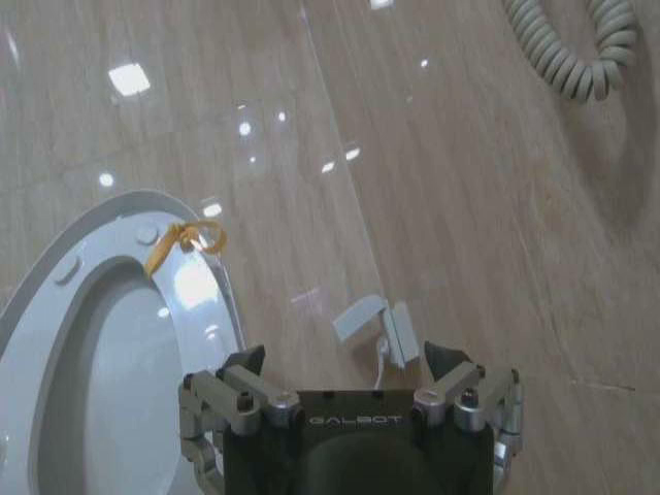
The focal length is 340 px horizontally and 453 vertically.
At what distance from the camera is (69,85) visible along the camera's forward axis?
0.87 m

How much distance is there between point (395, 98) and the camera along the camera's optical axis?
0.55 meters

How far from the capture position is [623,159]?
22.1 cm

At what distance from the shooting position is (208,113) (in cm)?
89.6

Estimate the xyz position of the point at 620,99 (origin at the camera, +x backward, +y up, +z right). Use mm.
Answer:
(-215, 77, 186)

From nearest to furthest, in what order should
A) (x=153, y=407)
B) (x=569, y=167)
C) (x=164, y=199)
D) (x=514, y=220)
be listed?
(x=569, y=167)
(x=514, y=220)
(x=153, y=407)
(x=164, y=199)

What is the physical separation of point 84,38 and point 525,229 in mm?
1126

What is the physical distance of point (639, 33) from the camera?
197mm

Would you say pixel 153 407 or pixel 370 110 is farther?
pixel 370 110

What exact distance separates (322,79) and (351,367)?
0.60 metres

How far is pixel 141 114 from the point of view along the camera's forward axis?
878mm

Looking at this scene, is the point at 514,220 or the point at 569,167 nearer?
the point at 569,167

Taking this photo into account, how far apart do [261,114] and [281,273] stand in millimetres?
338

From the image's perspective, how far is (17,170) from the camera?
82.4 centimetres

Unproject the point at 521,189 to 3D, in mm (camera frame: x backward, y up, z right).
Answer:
(-319, 48, 180)

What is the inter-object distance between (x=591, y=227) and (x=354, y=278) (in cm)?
61.1

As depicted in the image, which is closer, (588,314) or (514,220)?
(588,314)

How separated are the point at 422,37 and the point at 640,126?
0.923 feet

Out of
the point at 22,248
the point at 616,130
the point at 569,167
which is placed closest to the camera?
the point at 616,130

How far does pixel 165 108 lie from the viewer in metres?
0.89

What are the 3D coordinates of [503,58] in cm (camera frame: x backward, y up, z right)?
(-30.5, 13.7, 15.6)

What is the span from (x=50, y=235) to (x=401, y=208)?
33.38 inches

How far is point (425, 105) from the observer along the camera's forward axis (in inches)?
18.24
